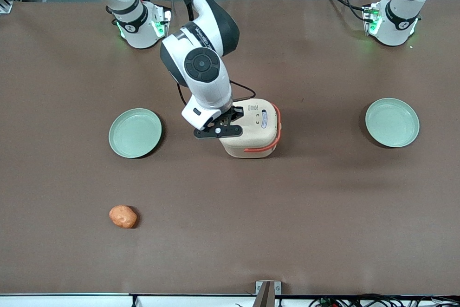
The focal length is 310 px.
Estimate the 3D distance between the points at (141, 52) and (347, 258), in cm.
113.3
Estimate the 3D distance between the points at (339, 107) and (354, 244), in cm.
50.4
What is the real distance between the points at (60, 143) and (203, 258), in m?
0.701
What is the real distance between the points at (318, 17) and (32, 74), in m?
1.224
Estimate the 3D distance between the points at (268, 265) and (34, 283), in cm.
75.2
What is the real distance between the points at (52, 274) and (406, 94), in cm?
140.1
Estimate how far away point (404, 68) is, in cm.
123.7
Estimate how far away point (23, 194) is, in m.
1.084
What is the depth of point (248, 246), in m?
1.011
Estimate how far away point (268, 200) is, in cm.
106.1
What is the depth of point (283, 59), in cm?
125.3
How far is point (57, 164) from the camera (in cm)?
112.2
